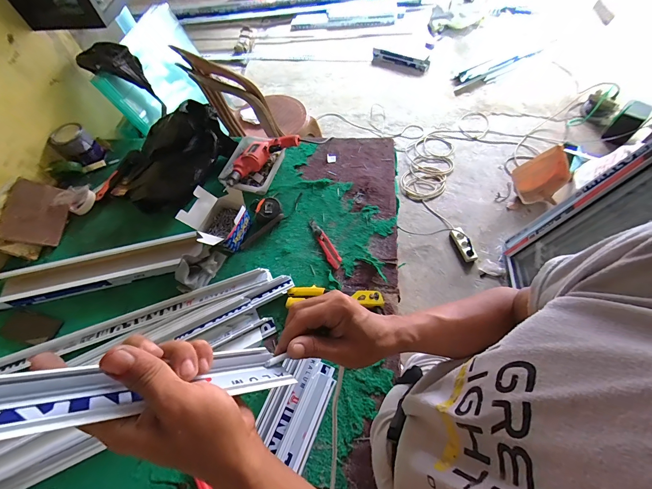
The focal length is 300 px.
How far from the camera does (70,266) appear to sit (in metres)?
0.900

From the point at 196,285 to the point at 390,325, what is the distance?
61.2 cm

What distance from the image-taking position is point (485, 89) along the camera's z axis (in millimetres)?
2305

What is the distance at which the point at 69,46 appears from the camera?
1.108 meters

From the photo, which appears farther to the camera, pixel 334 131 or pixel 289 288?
pixel 334 131

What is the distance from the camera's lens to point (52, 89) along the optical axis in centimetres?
108.6

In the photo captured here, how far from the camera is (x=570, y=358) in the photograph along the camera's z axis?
205 mm

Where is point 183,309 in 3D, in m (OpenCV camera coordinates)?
(-0.366, 0.166, 0.778)

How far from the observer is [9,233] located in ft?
2.929

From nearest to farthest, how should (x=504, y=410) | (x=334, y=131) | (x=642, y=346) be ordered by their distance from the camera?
(x=642, y=346) < (x=504, y=410) < (x=334, y=131)

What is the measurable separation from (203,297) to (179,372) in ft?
2.022

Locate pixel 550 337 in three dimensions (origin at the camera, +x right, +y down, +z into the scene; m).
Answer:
(0.169, 0.070, 0.229)

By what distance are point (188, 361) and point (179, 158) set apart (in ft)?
2.928

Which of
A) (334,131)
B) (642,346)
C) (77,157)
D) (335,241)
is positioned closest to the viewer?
(642,346)

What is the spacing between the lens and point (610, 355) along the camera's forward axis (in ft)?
0.608

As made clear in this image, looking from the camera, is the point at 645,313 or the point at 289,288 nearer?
the point at 645,313

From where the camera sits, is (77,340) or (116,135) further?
(116,135)

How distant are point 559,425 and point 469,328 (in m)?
0.192

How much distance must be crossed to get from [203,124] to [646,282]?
105.5cm

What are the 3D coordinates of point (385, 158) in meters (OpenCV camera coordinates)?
(0.203, -0.295, 1.032)

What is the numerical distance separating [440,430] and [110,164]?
1.345 meters

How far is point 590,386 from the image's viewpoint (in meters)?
0.185

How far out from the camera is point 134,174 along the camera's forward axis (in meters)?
1.019
